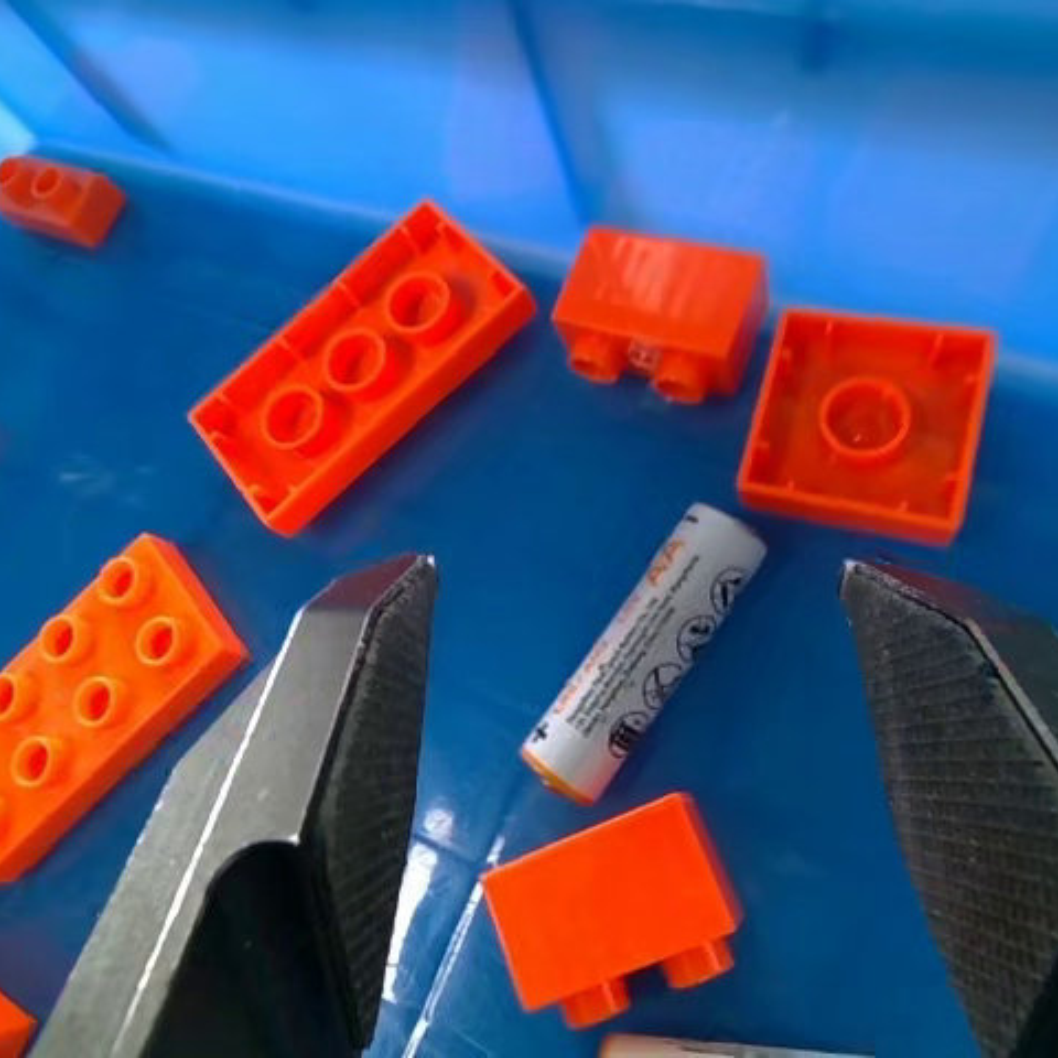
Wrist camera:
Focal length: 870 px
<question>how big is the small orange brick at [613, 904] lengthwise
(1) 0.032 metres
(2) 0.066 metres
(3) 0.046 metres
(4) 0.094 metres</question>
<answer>1</answer>
